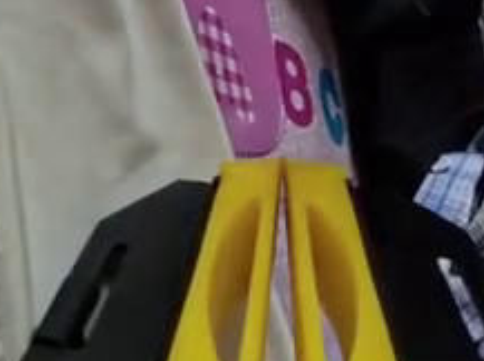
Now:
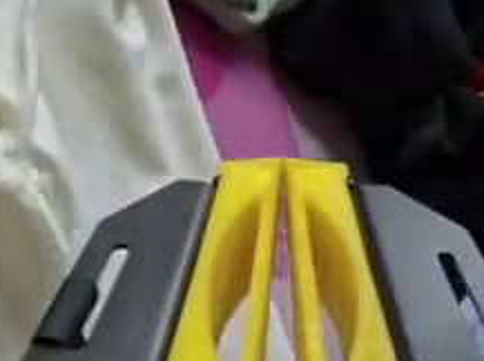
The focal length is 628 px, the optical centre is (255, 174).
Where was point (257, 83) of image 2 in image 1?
out of view
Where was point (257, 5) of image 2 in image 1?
out of view
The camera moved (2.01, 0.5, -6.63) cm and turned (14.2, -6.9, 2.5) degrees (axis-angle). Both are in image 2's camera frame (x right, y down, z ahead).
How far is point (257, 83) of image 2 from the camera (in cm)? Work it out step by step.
In image 1: out of view, so can't triangulate
Depth by eye ~ 45.6 cm
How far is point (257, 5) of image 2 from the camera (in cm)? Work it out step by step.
In image 1: out of view, so can't triangulate
Depth by eye ~ 43.5 cm
